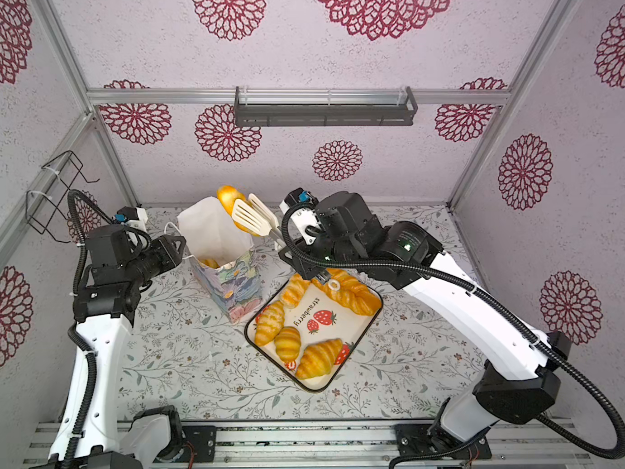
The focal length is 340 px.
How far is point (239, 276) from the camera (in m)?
0.82
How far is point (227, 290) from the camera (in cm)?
81.9
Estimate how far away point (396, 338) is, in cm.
92.2
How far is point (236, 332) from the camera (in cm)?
93.1
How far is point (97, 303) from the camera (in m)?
0.50
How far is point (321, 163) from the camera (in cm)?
116.3
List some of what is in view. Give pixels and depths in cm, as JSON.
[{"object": "small striped fake bun", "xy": [287, 341], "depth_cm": 87.0}, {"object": "large fake croissant bottom", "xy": [317, 360], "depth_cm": 83.0}]
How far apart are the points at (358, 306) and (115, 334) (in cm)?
65.1
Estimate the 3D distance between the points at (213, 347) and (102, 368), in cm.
48.2
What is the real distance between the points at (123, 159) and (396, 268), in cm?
100.7
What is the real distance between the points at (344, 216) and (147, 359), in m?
0.70
